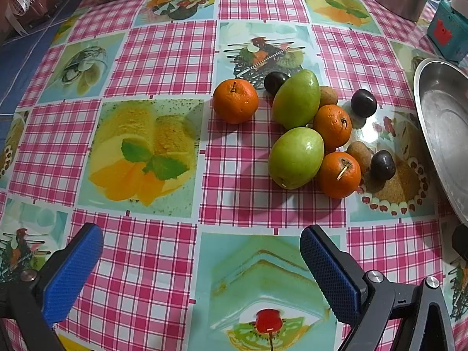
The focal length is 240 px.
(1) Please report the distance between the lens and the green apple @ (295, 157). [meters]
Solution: 0.158
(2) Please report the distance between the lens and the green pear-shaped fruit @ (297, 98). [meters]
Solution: 0.176
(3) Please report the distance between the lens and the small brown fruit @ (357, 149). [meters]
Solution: 0.168
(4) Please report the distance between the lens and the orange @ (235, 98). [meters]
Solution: 0.189
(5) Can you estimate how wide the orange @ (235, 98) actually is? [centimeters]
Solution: 3.9
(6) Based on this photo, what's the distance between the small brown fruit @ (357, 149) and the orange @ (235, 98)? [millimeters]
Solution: 114
